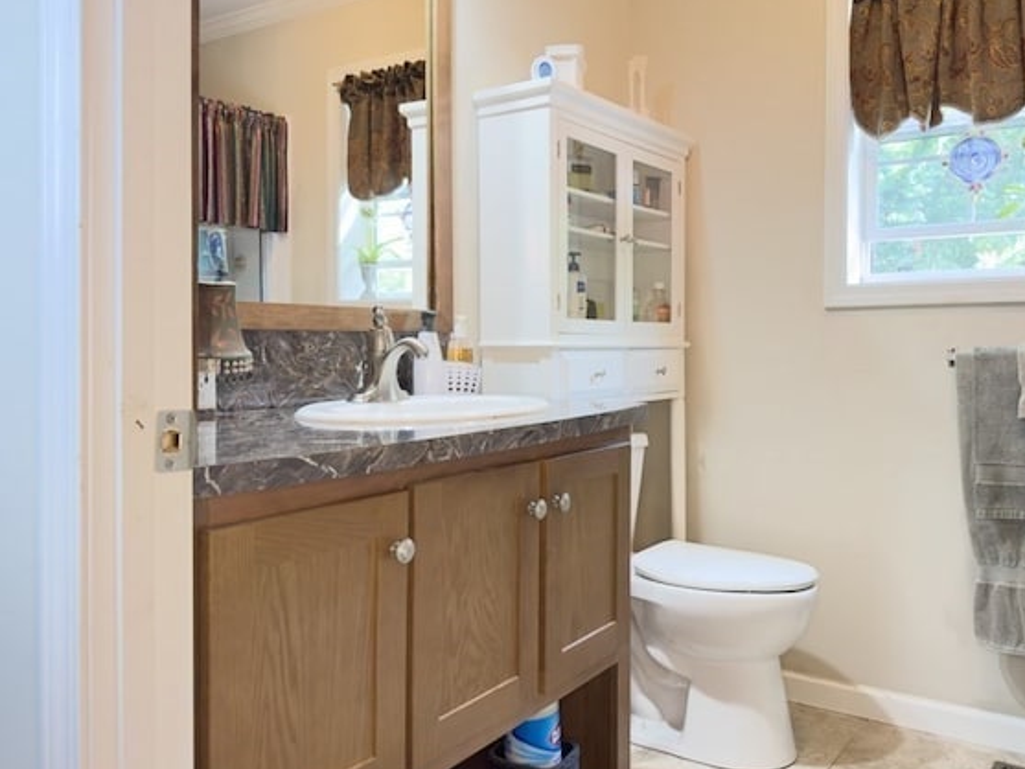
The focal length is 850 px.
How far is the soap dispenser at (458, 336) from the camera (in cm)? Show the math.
Edge pixels: (460, 315), (460, 362)
Physical size ≈ 11.5 cm
Size in pixels = 362 - 315 = 47 px
Distance = focal length · physical size / size in pixels = 850 · 11.5 / 47 = 208.0 cm
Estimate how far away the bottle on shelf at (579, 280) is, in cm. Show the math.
Edge pixels: (577, 251), (578, 318)
Physical size ≈ 17.5 cm
Size in pixels = √((578 - 577)² + (318 - 251)²) = 67 px
Distance = focal length · physical size / size in pixels = 850 · 17.5 / 67 = 222.0 cm
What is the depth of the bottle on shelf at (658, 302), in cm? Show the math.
Edge pixels: (657, 281), (657, 322)
Physical size ≈ 12.4 cm
Size in pixels = 322 - 281 = 41 px
Distance = focal length · physical size / size in pixels = 850 · 12.4 / 41 = 257.1 cm
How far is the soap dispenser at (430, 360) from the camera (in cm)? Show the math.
Edge pixels: (429, 329), (428, 395)
Physical size ≈ 14.8 cm
Size in pixels = √((429 - 428)² + (395 - 329)²) = 66 px
Distance = focal length · physical size / size in pixels = 850 · 14.8 / 66 = 190.6 cm
